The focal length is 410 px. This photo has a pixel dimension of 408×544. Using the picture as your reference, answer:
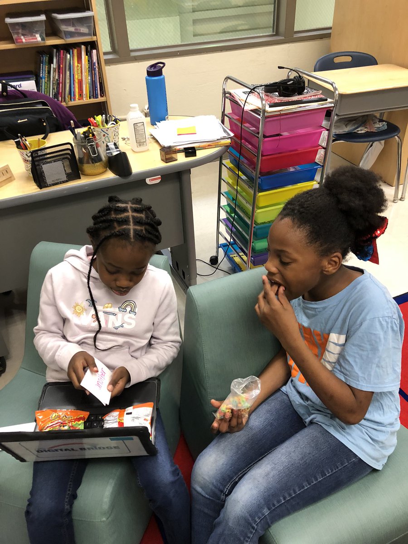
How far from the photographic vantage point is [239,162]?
2025 millimetres

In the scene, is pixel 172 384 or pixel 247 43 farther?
pixel 247 43

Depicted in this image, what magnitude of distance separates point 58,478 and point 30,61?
280 centimetres

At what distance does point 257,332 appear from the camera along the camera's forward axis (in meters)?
1.19

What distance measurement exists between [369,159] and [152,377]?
8.20 ft

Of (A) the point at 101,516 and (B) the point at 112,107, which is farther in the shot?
(B) the point at 112,107

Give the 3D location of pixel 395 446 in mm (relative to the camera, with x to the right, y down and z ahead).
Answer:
(476, 435, 1018)

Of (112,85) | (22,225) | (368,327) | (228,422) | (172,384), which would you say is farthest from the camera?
(112,85)

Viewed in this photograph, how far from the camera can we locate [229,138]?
1.84 m

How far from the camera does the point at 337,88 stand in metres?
2.35

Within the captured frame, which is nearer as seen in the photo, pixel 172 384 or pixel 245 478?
pixel 245 478

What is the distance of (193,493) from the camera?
41.0 inches

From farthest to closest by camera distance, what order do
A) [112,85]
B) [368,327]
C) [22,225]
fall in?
1. [112,85]
2. [22,225]
3. [368,327]

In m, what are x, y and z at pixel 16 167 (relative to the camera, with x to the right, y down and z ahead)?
(-0.80, -0.44, 1.74)

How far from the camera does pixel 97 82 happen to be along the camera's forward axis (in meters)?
2.84

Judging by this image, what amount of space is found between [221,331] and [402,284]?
4.97 ft

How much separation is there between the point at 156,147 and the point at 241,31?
226 cm

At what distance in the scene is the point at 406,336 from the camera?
195 cm

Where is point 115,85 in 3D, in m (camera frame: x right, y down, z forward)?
(-0.68, -1.44, 3.14)

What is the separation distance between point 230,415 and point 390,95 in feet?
7.45

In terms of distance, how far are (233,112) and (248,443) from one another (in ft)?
5.13

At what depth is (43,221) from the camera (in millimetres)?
1676

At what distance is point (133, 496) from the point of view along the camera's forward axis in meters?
1.12
